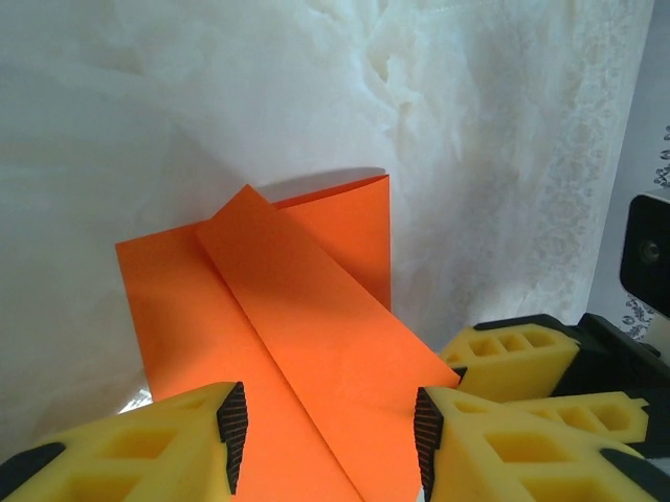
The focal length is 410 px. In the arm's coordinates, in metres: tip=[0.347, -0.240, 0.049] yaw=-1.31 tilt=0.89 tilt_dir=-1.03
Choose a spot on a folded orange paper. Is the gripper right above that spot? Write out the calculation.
Folded orange paper: pixel (305, 315)
Going straight down, the gripper lands at: (239, 358)
Error right in the picture ≈ 0.014 m
Error up in the picture ≈ 0.012 m
Picture right, in the arm's axes = (cos(yaw), sin(yaw)) = (cos(-1.31), sin(-1.31)) = (0.258, -0.966)
Picture up, in the arm's axes = (-sin(yaw), cos(yaw)) = (0.966, 0.258)
Move = error right · picture right + error up · picture up = 0.014 · (0.258, -0.966) + 0.012 · (0.966, 0.258) = (0.015, -0.010) m
New position = tip + move = (0.347, -0.240) + (0.015, -0.010) = (0.362, -0.250) m
Distance to move = √(0.015² + (-0.010)²) = 0.018 m
Lined up (within 0.02 m)? 0.018 < 0.02, so yes
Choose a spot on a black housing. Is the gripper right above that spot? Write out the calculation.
Black housing: pixel (649, 252)
Going straight down, the gripper lands at: (239, 358)
Error right in the picture ≈ 0.128 m
Error up in the picture ≈ 0.021 m
Picture right, in the arm's axes = (cos(yaw), sin(yaw)) = (cos(-1.31), sin(-1.31)) = (0.258, -0.966)
Picture up, in the arm's axes = (-sin(yaw), cos(yaw)) = (0.966, 0.258)
Move = error right · picture right + error up · picture up = 0.128 · (0.258, -0.966) + 0.021 · (0.966, 0.258) = (0.053, -0.118) m
New position = tip + move = (0.347, -0.240) + (0.053, -0.118) = (0.400, -0.358) m
Distance to move = √(0.053² + (-0.118)²) = 0.129 m
Lined up (within 0.02 m)? 0.129 ≥ 0.02, so no
